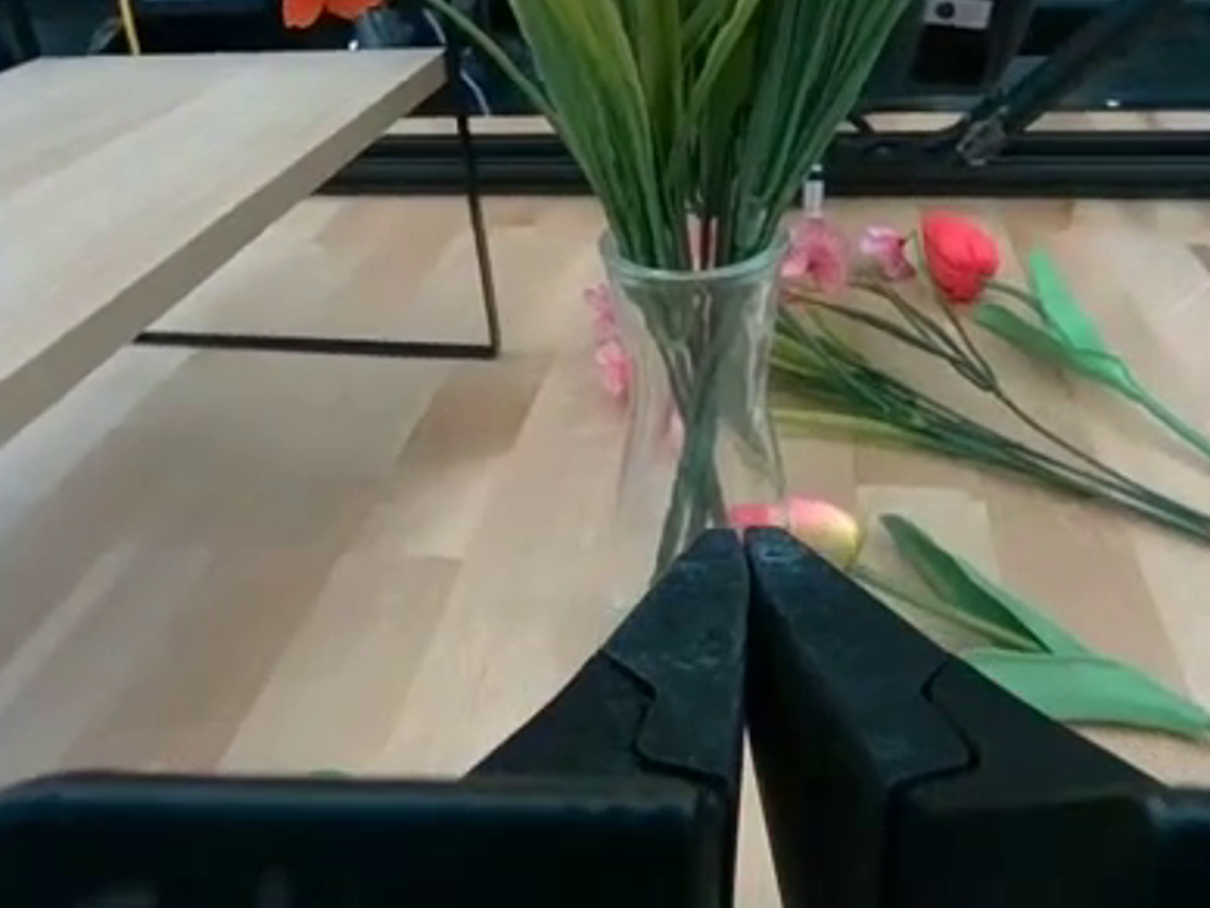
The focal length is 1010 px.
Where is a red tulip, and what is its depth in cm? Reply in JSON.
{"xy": [962, 253], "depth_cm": 50.1}
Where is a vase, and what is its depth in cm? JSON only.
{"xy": [701, 452], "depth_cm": 24.9}
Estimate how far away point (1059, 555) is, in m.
0.352
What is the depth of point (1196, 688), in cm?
29.9
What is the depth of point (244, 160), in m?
0.308
